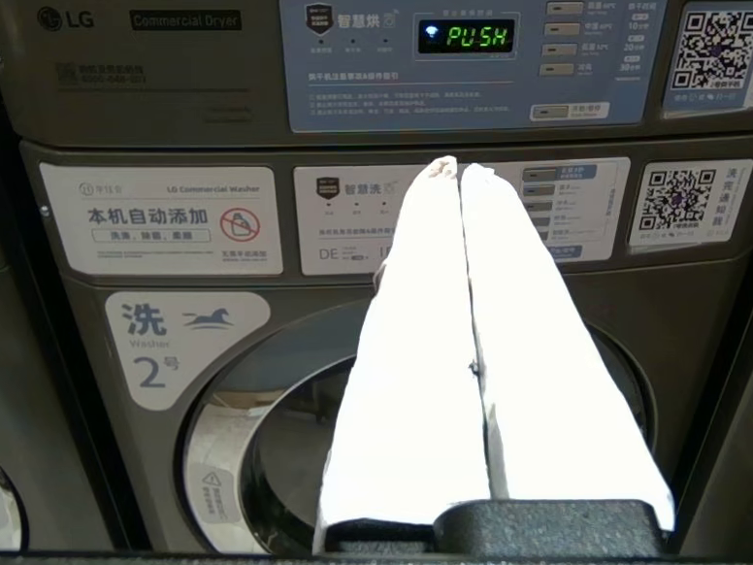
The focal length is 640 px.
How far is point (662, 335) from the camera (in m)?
0.652
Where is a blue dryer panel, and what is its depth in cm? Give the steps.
Position in the image: (459, 58)
Endpoints: (283, 61), (653, 60)
Apparent size = √((653 − 283)² + (61 − 60)²) = 370 px
Actual size ≈ 28.0 cm
Depth = focal length × actual size ÷ apparent size = 640 × 28.0 ÷ 370 = 48.4 cm
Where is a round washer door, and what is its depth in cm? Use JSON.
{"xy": [283, 444], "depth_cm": 69.3}
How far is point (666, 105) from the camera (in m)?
0.513
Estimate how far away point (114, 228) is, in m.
0.531
